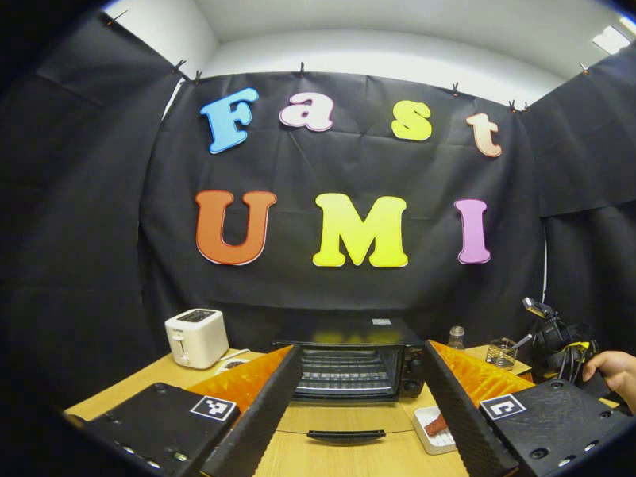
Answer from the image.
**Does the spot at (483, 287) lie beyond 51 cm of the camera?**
Yes.

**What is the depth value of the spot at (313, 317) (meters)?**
Approx. 0.831 m.

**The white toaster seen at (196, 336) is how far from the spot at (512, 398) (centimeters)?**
Approx. 69.6 cm.

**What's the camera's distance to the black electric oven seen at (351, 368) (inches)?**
Approx. 23.1 in.

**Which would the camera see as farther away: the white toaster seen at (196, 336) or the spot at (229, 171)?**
The spot at (229, 171).

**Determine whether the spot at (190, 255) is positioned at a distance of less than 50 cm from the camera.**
No.

